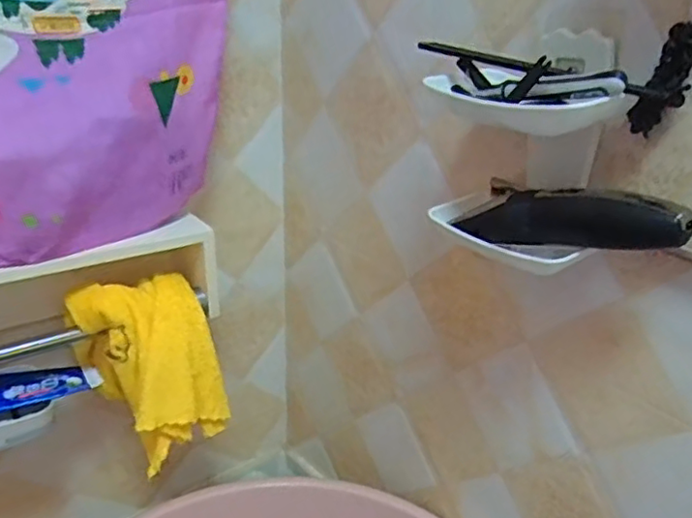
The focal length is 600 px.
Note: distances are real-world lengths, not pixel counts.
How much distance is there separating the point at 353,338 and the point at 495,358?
8.60 inches

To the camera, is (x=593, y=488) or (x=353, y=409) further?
(x=353, y=409)

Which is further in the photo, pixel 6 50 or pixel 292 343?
pixel 292 343

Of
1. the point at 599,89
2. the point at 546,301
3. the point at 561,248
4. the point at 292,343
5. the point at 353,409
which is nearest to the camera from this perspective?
the point at 599,89

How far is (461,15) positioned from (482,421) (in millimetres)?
366

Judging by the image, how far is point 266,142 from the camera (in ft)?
2.443

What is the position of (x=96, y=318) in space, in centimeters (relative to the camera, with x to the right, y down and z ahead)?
(-22.6, 5.5, 56.6)

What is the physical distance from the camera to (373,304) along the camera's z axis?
676mm

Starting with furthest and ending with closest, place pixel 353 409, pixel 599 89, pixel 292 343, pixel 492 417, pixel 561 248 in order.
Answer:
1. pixel 292 343
2. pixel 353 409
3. pixel 492 417
4. pixel 561 248
5. pixel 599 89

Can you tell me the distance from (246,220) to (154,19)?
26.3cm

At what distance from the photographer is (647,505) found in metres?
0.442

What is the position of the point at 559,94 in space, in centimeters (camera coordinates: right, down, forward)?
(12.9, -9.9, 36.4)

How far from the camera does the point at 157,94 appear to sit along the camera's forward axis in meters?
0.567

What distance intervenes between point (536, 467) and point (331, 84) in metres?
0.435

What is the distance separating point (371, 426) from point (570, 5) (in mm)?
509

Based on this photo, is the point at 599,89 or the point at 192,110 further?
the point at 192,110

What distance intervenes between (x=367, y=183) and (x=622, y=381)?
32.3 centimetres

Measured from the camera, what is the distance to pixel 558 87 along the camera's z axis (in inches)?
14.34

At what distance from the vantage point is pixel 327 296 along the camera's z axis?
0.748 metres

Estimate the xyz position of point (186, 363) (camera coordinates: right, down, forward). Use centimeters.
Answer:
(-15.4, 10.3, 59.2)

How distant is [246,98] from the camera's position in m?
0.707

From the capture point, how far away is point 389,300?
651 mm

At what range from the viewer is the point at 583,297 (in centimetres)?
45.1
